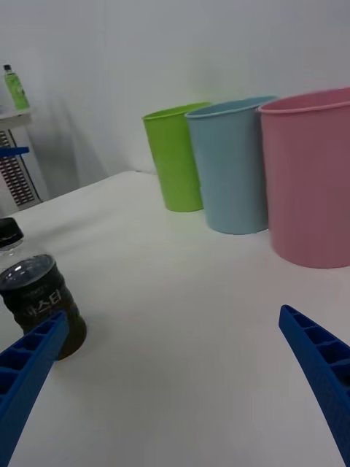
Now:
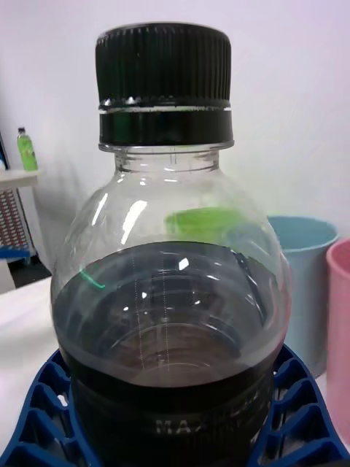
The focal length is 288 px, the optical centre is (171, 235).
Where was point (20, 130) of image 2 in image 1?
[5, 67]
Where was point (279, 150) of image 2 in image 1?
[234, 41]
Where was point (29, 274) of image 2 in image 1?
hidden
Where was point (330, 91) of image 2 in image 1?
out of view
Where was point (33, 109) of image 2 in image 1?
[16, 46]
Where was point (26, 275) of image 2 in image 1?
hidden
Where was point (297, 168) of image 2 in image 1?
[248, 55]
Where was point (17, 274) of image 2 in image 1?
hidden
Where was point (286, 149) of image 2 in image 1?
[239, 38]
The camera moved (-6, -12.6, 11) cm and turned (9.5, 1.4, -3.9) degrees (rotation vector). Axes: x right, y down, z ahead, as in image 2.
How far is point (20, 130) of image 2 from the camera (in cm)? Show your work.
Same point in image 1: (5, 67)
Lens distortion: too large to triangulate
Estimated depth ≈ 145.6 cm
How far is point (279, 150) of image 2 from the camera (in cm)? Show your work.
Same point in image 1: (234, 41)
Lens distortion: too large to triangulate
Estimated depth ≈ 50.6 cm
